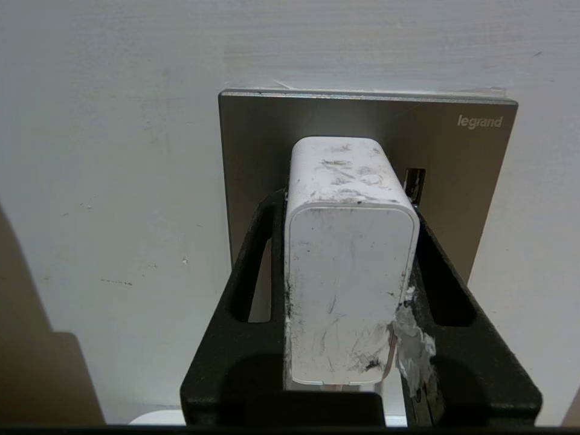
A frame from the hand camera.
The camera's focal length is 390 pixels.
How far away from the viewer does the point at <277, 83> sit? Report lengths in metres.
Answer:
It's 0.122 metres away.
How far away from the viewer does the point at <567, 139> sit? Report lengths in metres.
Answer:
It's 0.126 metres away.
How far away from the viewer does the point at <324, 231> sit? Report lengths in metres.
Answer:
It's 0.089 metres away.
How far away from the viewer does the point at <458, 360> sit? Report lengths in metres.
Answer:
It's 0.071 metres away.
